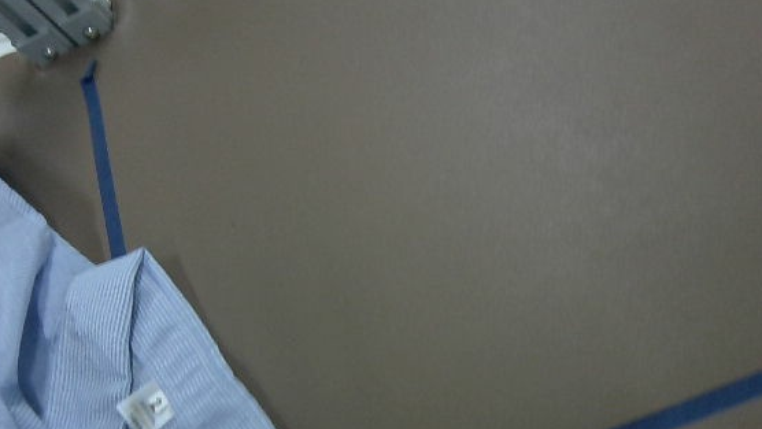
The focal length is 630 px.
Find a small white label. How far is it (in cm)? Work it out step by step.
Pixel: (147, 410)
Edge pixels: (129, 424), (165, 397)
Apparent size = √((165 − 129)² + (424 − 397)²) = 45 px
Physical size ≈ 2.5 cm
Distance from the camera = focal length × physical size / apparent size = 630 × 2.5 / 45 = 35.0 cm
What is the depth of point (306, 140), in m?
0.368
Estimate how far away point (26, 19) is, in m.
0.410
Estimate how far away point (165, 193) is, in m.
0.383
